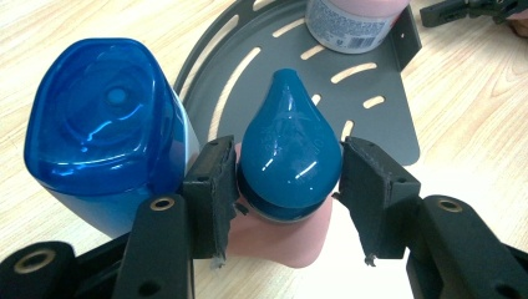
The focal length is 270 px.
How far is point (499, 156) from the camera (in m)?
0.257
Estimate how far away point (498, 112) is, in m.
0.274
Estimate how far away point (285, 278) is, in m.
0.207
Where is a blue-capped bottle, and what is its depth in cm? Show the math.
Position in the image: (111, 151)
Edge pixels: (49, 191), (163, 77)
Size in pixels = sqrt((163 - 49)**2 + (191 - 77)**2) = 161 px
Actual size ~ 3.9 cm
Depth = focal length * actual size / size in pixels = 270 * 3.9 / 161 = 6.5 cm
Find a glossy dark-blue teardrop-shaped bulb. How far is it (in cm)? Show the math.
Position in the image: (290, 155)
Edge pixels: (262, 213), (316, 106)
Size in pixels = sqrt((316 - 262)**2 + (213 - 106)**2) = 120 px
Actual size ~ 4.4 cm
Depth = focal length * actual size / size in pixels = 270 * 4.4 / 120 = 9.9 cm
